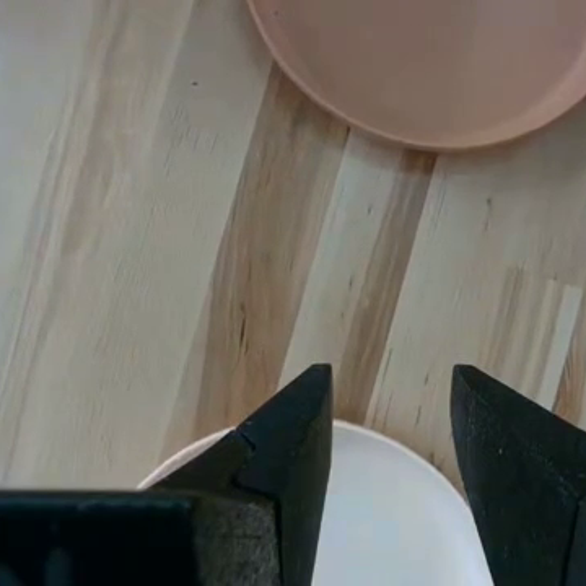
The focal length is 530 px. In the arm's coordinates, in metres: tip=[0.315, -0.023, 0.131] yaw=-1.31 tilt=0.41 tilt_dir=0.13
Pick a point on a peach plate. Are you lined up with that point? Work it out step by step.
Peach plate: at (453, 65)
Where the gripper would land: (355, 355)
Offset right in the image: about 0.048 m
Offset up in the image: about 0.141 m
Image right, in the arm's axes = (cos(yaw), sin(yaw)) = (cos(-1.31), sin(-1.31)) = (0.258, -0.966)
Image up, in the arm's axes = (-sin(yaw), cos(yaw)) = (0.966, 0.258)
Move = offset right * image right + offset up * image up = 0.048 * (0.258, -0.966) + 0.141 * (0.966, 0.258) = (0.149, -0.010) m
Goal = tip + move = (0.315, -0.023) + (0.149, -0.010) = (0.464, -0.033) m
Length of the move = sqrt(0.149^2 + (-0.010)^2) = 0.149 m
Lined up (within 0.02 m)? 0.149 >= 0.02, so no
